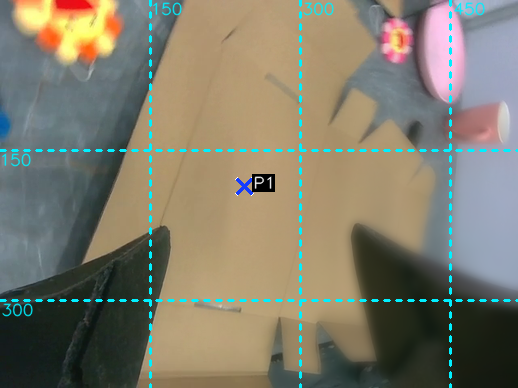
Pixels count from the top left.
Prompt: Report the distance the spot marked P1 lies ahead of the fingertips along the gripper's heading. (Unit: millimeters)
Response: 142 mm

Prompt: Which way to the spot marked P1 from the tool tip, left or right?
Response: Left

